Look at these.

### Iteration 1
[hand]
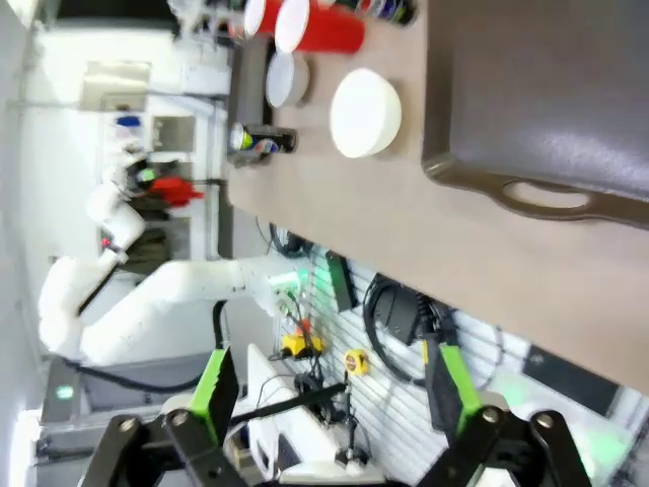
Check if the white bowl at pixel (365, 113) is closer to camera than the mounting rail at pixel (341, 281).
yep

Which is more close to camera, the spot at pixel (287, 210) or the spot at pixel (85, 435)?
the spot at pixel (287, 210)

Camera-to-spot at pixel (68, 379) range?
3402 mm

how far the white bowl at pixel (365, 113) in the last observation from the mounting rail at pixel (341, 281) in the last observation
460 mm

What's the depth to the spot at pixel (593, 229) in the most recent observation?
250 mm


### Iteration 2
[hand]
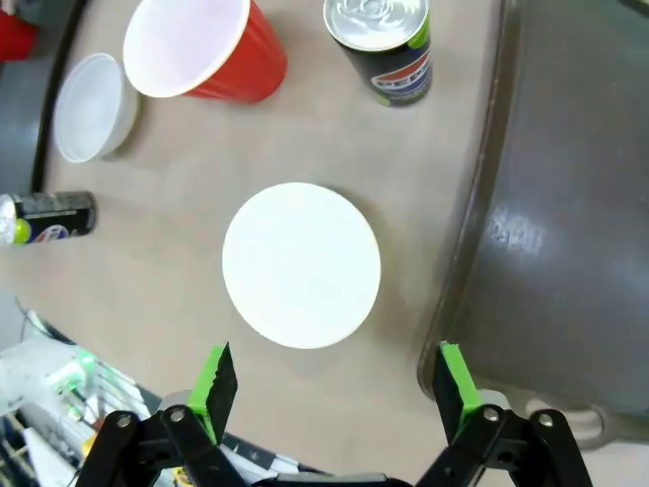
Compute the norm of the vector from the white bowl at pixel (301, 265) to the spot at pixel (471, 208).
119 mm

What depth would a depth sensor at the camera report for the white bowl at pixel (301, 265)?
247 mm

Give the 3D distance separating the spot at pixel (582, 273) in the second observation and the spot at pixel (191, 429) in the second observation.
273 mm

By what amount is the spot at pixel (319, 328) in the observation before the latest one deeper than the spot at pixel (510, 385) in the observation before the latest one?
489 mm


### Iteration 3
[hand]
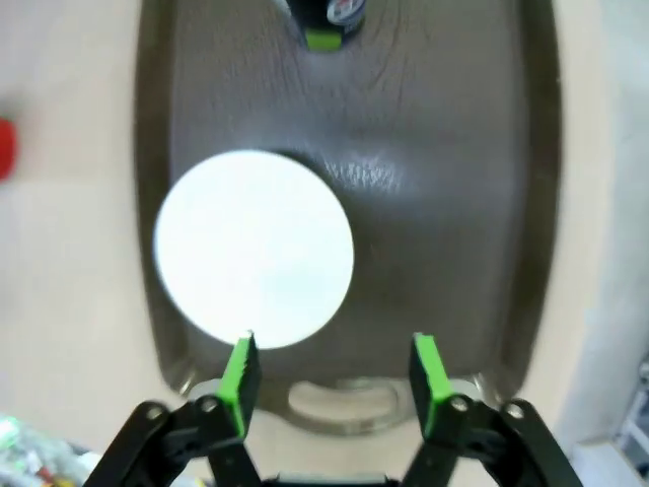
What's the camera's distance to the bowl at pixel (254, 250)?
198 mm

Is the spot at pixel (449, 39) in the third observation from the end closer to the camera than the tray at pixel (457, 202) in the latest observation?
nope

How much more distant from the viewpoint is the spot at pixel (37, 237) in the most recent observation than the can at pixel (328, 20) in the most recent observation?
102 mm

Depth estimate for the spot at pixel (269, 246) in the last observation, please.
196 mm

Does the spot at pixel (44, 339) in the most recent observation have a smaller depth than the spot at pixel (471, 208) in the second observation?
nope

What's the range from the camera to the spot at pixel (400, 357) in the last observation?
271 mm

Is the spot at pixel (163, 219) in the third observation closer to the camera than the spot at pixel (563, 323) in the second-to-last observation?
yep

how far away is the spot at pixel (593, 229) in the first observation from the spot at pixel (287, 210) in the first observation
580 mm

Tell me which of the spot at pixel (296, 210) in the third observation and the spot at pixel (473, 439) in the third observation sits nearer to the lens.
the spot at pixel (473, 439) in the third observation

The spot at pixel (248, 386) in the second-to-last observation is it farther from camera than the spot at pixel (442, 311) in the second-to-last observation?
yep

